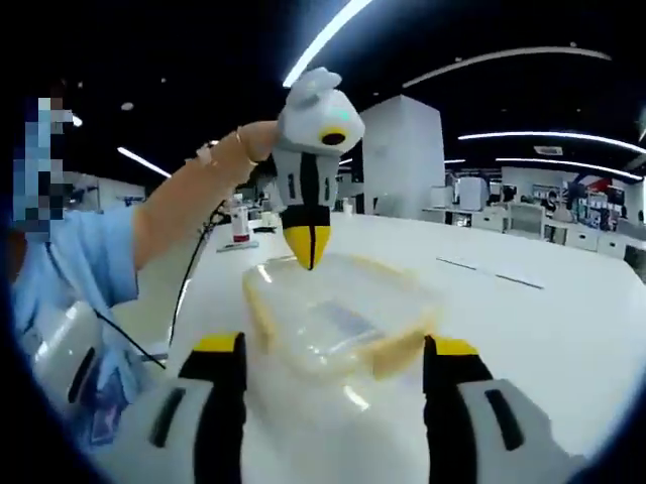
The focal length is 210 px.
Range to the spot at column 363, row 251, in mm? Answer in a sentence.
Along the camera's viewing axis, the spot at column 363, row 251 is 607 mm out.
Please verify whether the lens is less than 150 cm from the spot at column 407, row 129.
no
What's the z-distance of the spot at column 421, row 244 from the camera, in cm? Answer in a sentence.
In camera coordinates, the spot at column 421, row 244 has a depth of 65.7 cm.
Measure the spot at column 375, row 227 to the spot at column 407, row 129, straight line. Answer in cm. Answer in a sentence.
As the crow flies, the spot at column 375, row 227 to the spot at column 407, row 129 is 243.4 cm.
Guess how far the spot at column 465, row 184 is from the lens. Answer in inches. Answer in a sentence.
Relative to the camera, the spot at column 465, row 184 sits at a depth of 84.0 in.
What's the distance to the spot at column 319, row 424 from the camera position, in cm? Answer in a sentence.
The spot at column 319, row 424 sits 11.6 cm from the camera.
